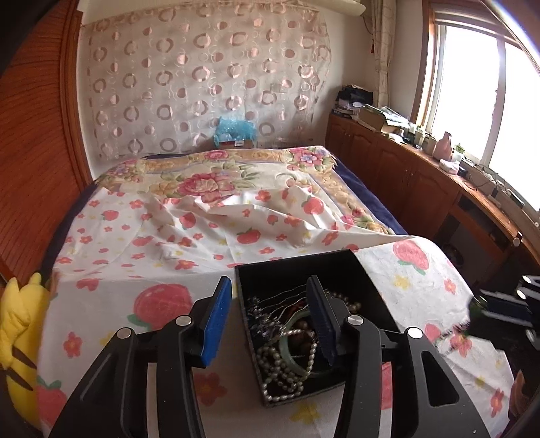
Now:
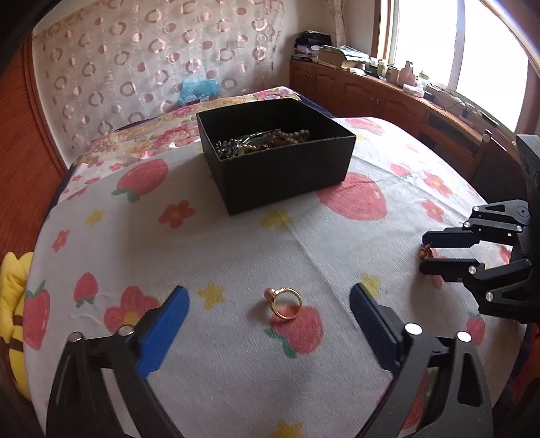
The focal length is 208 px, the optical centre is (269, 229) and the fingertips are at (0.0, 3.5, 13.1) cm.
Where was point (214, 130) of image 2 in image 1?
[254, 289]
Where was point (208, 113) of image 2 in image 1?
[249, 270]
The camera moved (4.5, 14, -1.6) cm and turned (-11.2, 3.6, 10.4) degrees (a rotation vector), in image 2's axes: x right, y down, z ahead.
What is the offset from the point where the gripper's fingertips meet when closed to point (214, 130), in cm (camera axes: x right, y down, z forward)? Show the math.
In image 1: (254, 289)
Lens distortion: too large to triangulate
Depth: about 22.5 cm
Right of the camera: about -6.7 cm
Down from the camera: about -11.9 cm
Offset = (right, down, depth) - fingertips = (-6.7, -11.9, 22.5) - (0.0, 3.5, 13.1) = (-6.7, -15.4, 9.4) cm
If I closed now, would that point be between the fingertips? no
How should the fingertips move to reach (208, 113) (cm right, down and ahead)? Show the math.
In image 1: (249, 270)
Lens distortion: too large to triangulate
Depth: about 20.8 cm
Right of the camera: about -7.2 cm
Down from the camera: about -13.5 cm
Offset = (right, down, depth) - fingertips = (-7.2, -13.5, 20.8) - (0.0, 3.5, 13.1) = (-7.2, -17.0, 7.7) cm
If I closed now, would that point be between the fingertips? no
